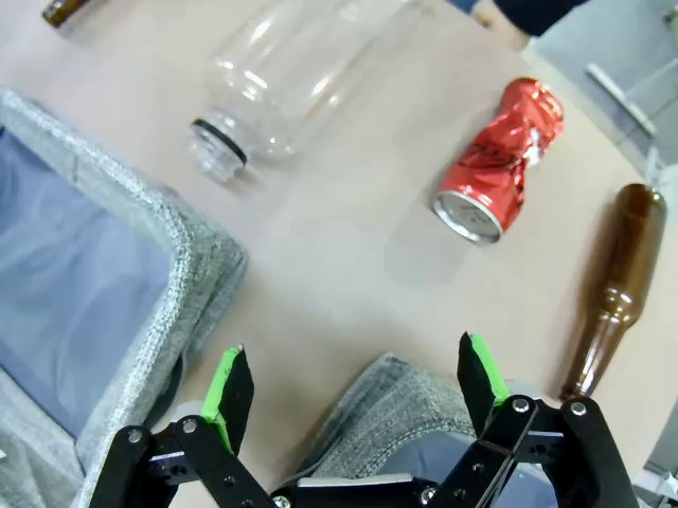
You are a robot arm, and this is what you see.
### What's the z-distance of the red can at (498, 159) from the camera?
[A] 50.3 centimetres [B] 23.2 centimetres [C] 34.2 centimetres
[B] 23.2 centimetres

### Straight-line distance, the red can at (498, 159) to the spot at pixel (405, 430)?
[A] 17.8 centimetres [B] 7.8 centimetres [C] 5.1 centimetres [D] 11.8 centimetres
[A] 17.8 centimetres

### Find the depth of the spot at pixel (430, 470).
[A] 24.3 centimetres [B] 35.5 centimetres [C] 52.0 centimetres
[A] 24.3 centimetres

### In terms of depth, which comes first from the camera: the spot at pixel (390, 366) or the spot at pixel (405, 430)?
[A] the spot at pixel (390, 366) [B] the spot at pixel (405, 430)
[B] the spot at pixel (405, 430)

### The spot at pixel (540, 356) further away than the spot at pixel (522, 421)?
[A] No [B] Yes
[B] Yes

